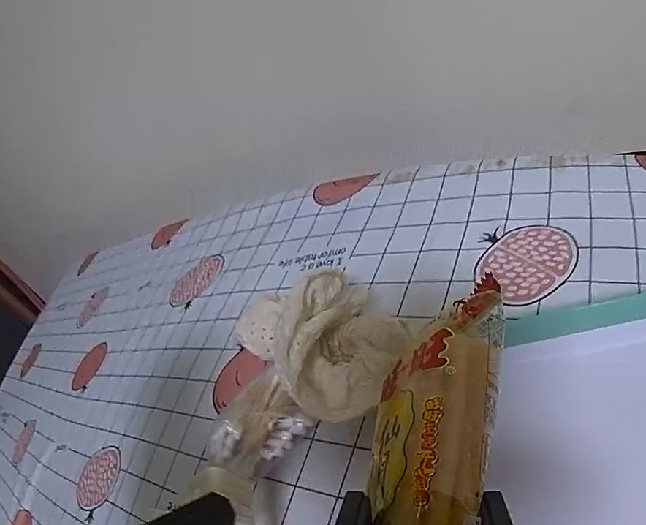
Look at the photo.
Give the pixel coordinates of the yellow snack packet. column 432, row 442
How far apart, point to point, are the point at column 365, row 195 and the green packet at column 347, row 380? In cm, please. No green packet in view, so I can't say.
